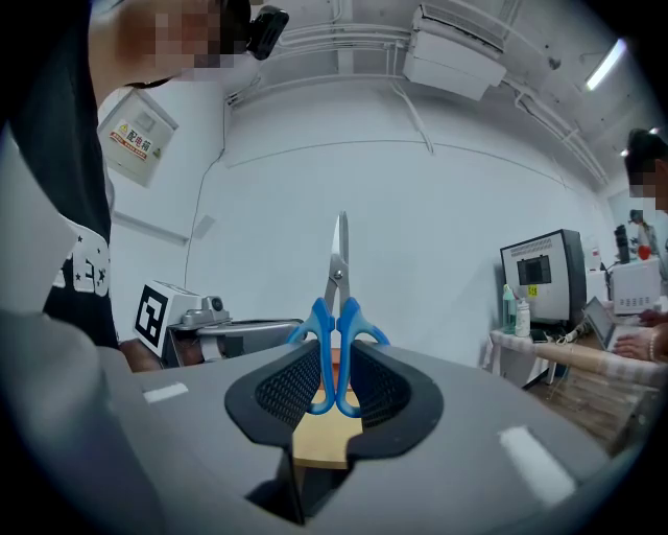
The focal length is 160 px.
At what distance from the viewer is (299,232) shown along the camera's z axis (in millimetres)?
929

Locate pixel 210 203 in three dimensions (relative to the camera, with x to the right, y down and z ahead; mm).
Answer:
(-954, -461, 967)

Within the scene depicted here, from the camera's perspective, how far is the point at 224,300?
35.54 inches

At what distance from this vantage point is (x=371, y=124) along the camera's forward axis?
1.01 m

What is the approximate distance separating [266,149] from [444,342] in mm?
1845

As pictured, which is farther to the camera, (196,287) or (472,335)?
(196,287)

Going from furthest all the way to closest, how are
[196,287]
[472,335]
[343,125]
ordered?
1. [343,125]
2. [196,287]
3. [472,335]

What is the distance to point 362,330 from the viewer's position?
10.5 centimetres

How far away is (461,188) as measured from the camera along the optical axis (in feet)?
2.92

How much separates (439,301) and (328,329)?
942 mm

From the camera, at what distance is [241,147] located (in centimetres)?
107.5

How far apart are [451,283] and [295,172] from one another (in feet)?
4.06

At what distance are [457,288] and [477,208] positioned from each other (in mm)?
610

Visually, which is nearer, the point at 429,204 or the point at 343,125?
the point at 429,204

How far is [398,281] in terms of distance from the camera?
845 millimetres

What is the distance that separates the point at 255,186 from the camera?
100.8 centimetres

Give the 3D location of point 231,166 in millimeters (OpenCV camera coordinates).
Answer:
(-885, -822, 1062)
